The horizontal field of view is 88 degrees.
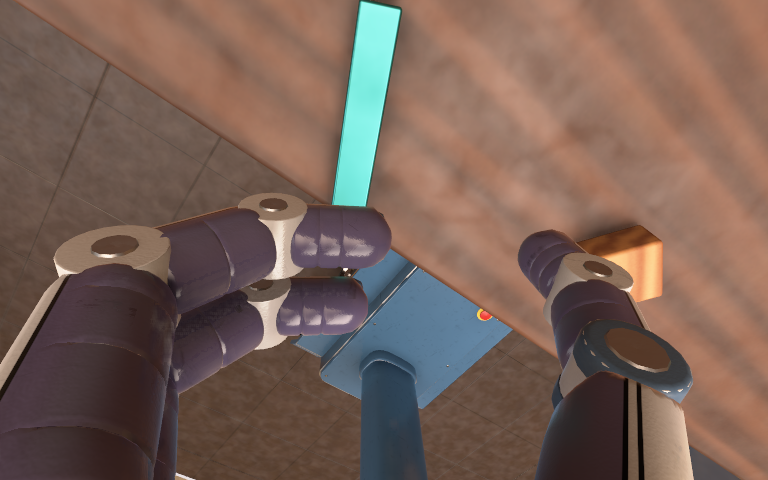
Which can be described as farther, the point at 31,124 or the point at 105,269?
the point at 31,124

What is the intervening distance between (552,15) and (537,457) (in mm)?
2136

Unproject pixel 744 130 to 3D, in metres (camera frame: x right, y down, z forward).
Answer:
(0.239, -0.073, 0.266)

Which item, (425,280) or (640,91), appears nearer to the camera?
(640,91)

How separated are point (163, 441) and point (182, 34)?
236 millimetres

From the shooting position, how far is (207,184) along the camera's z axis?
1218 mm

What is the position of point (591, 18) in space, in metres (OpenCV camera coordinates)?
(0.120, -0.128, 0.233)

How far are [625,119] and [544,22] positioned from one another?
8.5cm

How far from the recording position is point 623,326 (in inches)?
3.41

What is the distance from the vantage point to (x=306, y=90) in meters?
0.248

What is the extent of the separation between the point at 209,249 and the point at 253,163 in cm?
118.7

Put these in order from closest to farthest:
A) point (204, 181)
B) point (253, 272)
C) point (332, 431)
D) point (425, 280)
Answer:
point (253, 272), point (425, 280), point (204, 181), point (332, 431)

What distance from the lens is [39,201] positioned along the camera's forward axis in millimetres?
1230

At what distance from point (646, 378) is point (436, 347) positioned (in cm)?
116.7

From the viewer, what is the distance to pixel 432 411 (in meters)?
1.734

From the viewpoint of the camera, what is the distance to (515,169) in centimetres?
27.5

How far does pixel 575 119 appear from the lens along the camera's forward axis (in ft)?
0.853

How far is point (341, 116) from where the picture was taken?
256 millimetres

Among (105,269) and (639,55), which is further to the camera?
(639,55)

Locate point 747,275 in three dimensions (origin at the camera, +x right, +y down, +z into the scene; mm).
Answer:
(292, 29, 323)

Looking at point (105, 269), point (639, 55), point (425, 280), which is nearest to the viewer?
point (105, 269)

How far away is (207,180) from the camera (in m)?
1.212

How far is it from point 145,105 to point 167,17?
3.462 ft
